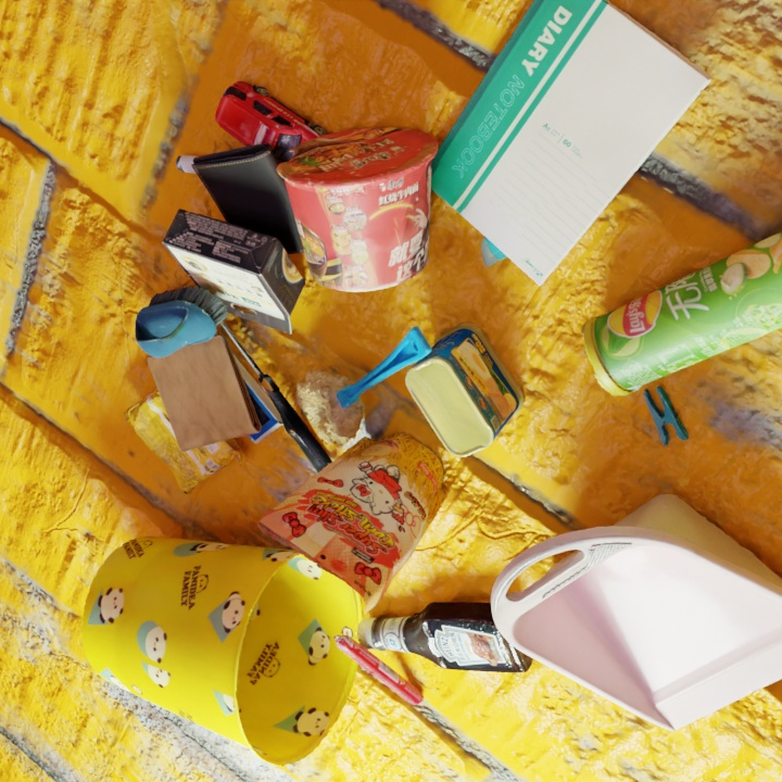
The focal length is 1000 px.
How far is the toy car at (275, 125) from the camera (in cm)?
93.8
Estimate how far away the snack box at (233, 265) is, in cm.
99.3
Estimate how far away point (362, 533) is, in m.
0.921
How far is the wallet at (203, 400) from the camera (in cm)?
108.7
